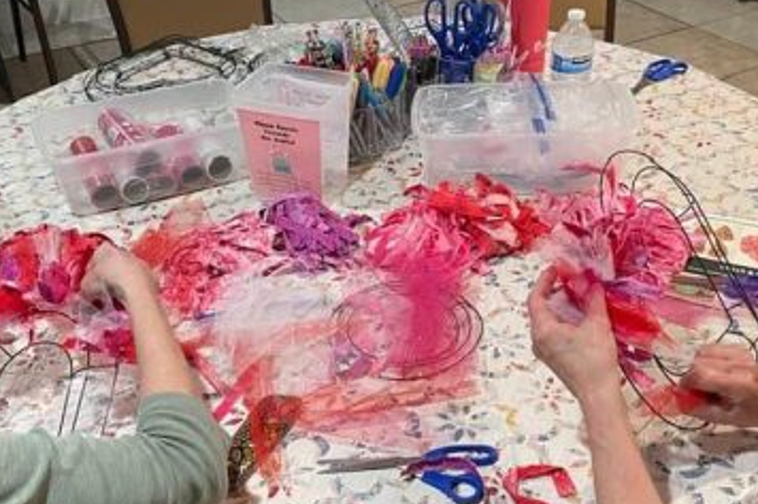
### Looking at this picture, how long is the pair of scissors on table near (433, 468)?
A) 0.2 m
B) 0.9 m
C) 1.8 m
D) 0.4 m
A) 0.2 m

### What length does the plastic storage bin near (524, 132) have?
A) 0.2 m
B) 0.3 m
B) 0.3 m

### check: width of the plastic storage bin near (524, 132) < 0.3 m?
A) Yes
B) No
A) Yes

